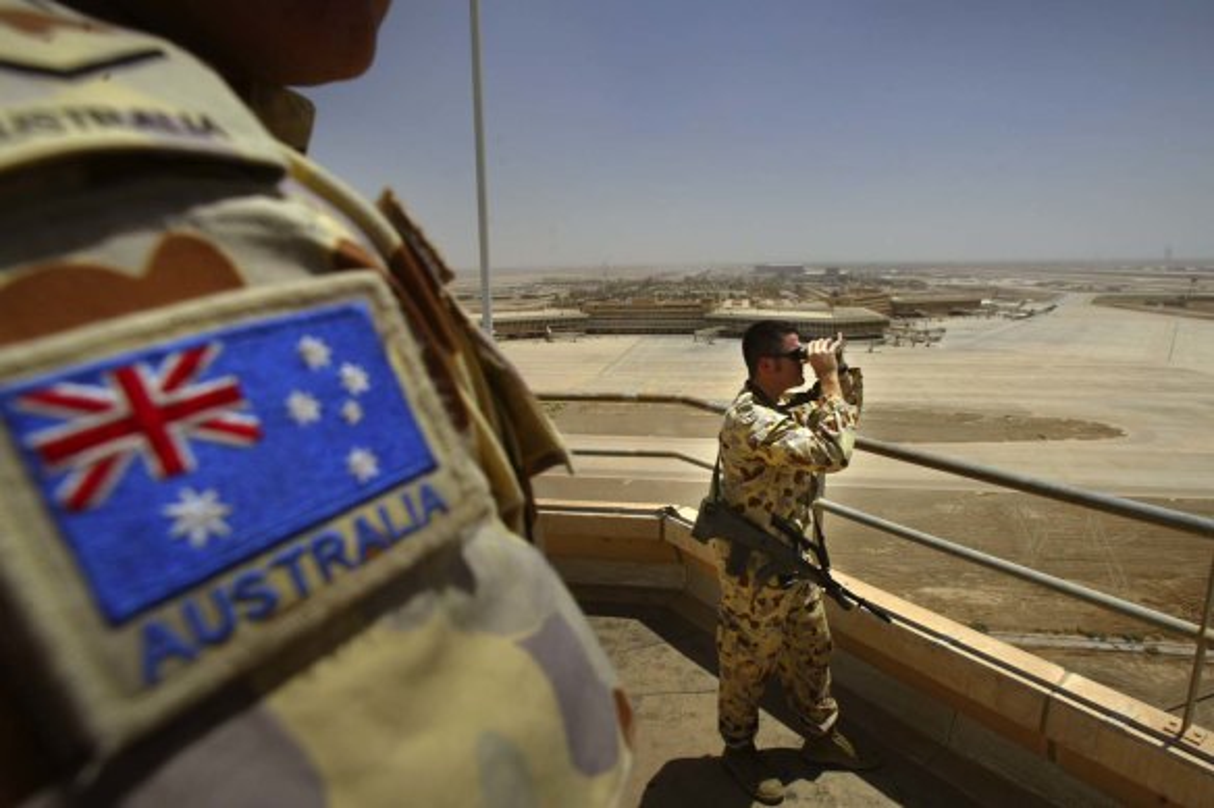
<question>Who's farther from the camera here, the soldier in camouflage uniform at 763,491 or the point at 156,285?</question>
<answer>The soldier in camouflage uniform at 763,491</answer>
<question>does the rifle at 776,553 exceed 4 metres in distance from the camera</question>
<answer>Nope</answer>
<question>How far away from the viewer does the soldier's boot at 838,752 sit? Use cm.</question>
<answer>300.2 centimetres</answer>
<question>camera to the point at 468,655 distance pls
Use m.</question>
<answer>1.013 metres</answer>
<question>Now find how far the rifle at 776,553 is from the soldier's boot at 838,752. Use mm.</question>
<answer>785 millimetres</answer>
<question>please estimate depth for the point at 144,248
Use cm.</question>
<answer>93.3 centimetres</answer>
